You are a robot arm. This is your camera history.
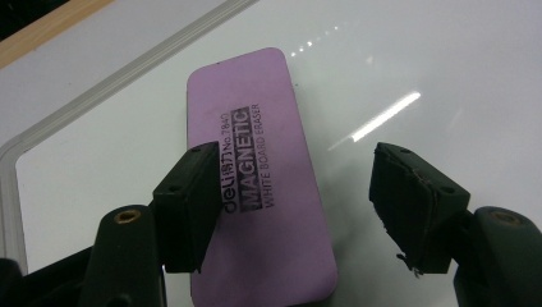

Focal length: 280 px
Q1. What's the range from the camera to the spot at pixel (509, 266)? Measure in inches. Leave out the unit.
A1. 2

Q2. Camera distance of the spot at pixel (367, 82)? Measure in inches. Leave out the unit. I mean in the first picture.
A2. 6

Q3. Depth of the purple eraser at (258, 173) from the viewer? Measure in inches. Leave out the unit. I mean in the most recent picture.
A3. 4

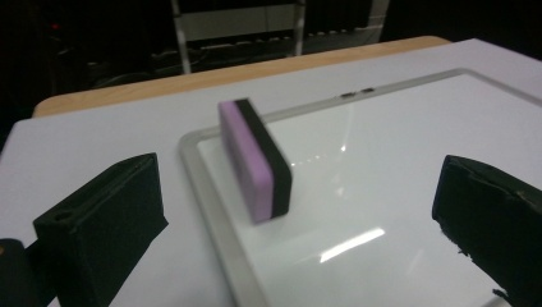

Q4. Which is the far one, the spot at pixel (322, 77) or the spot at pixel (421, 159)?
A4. spot at pixel (322, 77)

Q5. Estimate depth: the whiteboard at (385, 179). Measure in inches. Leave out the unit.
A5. 10

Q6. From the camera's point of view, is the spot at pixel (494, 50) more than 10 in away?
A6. Yep

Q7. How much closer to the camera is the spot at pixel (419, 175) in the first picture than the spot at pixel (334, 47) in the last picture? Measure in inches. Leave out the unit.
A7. 88

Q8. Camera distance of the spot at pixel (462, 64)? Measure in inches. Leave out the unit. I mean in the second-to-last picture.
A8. 6

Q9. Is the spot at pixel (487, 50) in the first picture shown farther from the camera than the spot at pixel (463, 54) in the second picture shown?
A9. Nope

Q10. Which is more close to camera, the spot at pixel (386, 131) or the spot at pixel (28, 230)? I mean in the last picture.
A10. spot at pixel (28, 230)

